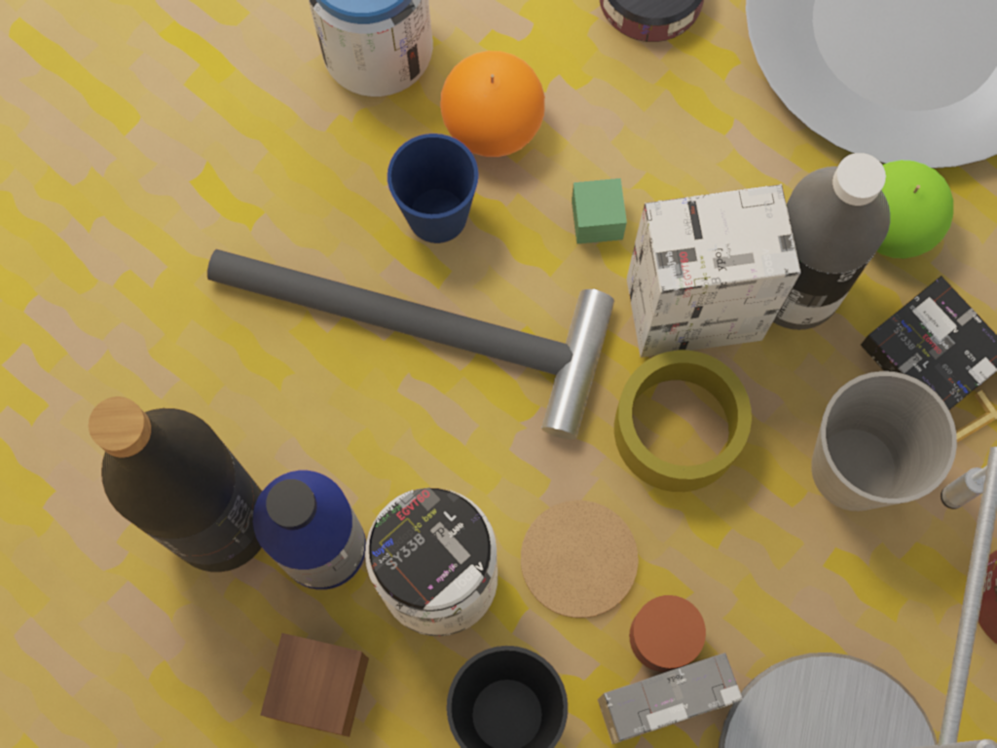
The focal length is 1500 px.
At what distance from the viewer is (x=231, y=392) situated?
3.683ft

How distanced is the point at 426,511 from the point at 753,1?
510 mm

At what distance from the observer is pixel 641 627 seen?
40.76 inches

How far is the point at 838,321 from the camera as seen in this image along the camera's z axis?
1.14 m

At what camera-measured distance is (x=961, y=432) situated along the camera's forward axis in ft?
3.62

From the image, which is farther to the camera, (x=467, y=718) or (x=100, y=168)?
(x=100, y=168)

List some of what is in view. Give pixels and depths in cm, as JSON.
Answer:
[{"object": "box", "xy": [669, 698], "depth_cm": 99.0}, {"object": "cup", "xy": [507, 700], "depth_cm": 105.7}]

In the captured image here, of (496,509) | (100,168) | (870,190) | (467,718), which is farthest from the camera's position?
(100,168)

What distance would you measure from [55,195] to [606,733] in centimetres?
58.7

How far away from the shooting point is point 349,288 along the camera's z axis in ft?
3.67

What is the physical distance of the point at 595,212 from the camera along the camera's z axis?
44.15 inches

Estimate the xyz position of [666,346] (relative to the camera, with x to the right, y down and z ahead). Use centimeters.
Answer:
(12.4, -2.1, 110.8)

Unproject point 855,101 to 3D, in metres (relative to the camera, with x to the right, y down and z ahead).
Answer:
(0.281, -0.214, 1.177)

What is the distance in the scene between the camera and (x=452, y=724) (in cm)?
95.4

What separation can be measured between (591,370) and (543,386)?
0.04m

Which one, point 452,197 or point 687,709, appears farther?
point 452,197

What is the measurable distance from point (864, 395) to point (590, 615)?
0.25m

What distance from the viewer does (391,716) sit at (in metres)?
1.06
